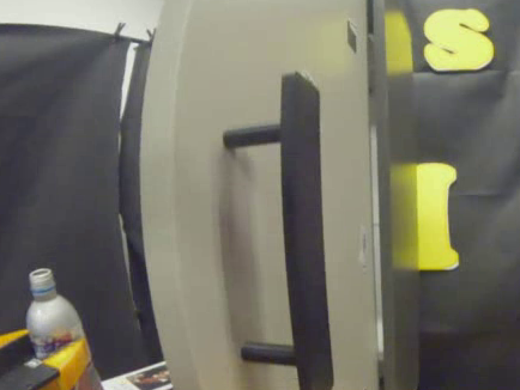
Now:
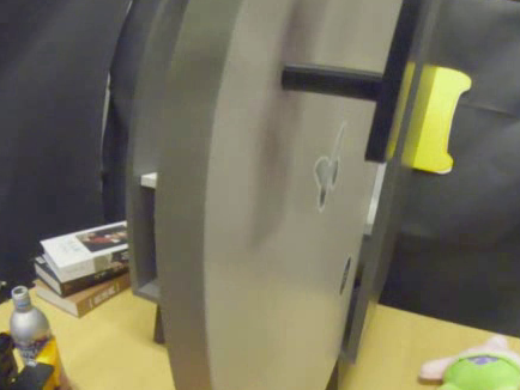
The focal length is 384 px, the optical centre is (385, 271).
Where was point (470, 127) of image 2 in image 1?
[466, 217]
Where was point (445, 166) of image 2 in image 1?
[451, 262]
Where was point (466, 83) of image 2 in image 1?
[451, 173]
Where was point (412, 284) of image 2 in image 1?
[446, 379]
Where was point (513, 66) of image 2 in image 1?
[490, 143]
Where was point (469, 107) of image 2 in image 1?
[460, 197]
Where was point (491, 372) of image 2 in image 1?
out of view
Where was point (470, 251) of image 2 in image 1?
[496, 331]
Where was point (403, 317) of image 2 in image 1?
out of view
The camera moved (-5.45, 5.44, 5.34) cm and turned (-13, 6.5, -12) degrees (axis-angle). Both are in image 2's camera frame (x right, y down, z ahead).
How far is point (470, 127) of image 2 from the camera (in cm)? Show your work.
Match in image 1: (466, 217)
Lens distortion: too large to triangulate
Estimated depth ≈ 81.8 cm
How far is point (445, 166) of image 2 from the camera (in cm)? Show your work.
Match in image 1: (451, 262)
Lens distortion: too large to triangulate
Estimated depth ≈ 85.0 cm
